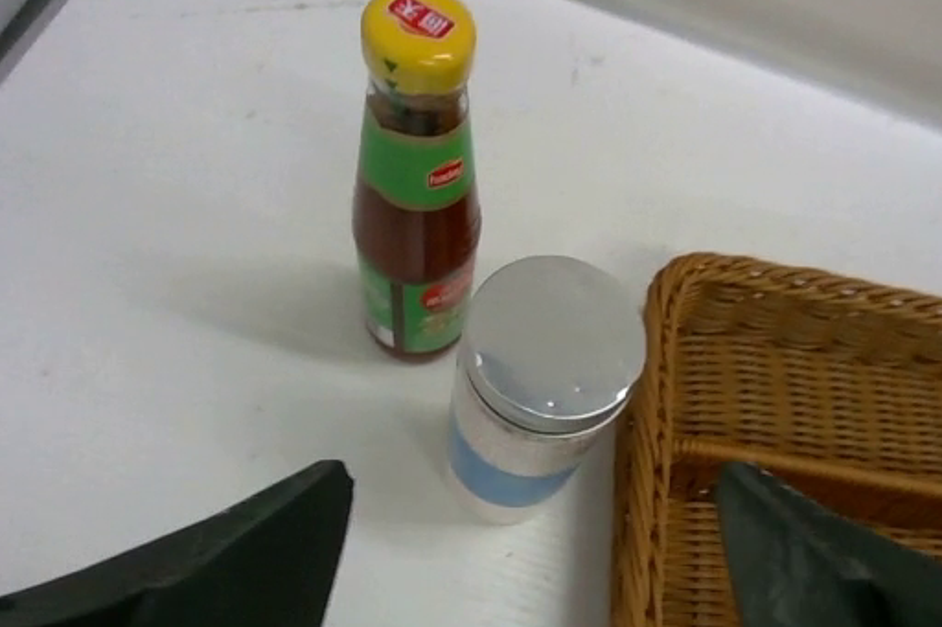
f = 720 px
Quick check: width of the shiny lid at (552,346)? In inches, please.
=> Probably around 2.2 inches.
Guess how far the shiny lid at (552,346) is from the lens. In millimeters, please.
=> It's about 223 millimeters away.
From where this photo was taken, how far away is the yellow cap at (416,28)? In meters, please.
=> 0.203 meters, roughly.
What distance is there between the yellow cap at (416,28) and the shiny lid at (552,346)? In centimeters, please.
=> ~10.0 centimeters
